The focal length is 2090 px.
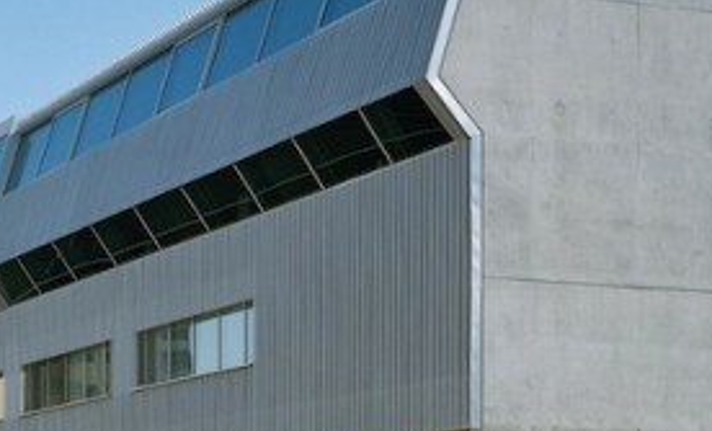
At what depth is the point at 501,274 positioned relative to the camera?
3433cm

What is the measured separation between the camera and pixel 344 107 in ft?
120

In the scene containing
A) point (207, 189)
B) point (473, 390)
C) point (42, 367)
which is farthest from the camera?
point (42, 367)

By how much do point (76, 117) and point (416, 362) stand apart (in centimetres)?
1915

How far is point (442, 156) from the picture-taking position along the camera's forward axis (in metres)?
34.9

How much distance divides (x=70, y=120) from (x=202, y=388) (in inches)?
477

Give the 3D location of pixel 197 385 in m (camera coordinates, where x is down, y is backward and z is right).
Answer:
(3.48, -42.57, -3.24)

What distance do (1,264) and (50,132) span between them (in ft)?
12.0

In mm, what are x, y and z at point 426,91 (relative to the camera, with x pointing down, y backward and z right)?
(-2038, -34387, 1168)

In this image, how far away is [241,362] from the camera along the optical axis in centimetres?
4079

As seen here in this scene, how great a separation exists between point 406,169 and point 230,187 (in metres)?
7.00

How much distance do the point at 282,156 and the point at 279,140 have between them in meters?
0.46

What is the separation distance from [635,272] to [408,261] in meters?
3.88

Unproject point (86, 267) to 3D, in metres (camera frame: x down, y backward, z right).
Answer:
(1.22, -49.51, -6.39)

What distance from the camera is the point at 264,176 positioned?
40.3 m

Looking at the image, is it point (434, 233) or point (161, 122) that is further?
point (161, 122)

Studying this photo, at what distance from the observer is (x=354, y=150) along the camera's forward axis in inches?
1463

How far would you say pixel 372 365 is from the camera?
118 feet

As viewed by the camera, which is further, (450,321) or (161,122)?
(161,122)

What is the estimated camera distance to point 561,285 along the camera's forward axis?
34.9 meters

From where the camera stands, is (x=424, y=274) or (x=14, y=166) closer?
(x=424, y=274)

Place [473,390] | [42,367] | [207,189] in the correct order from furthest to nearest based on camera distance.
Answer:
[42,367] → [207,189] → [473,390]

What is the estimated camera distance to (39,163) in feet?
176
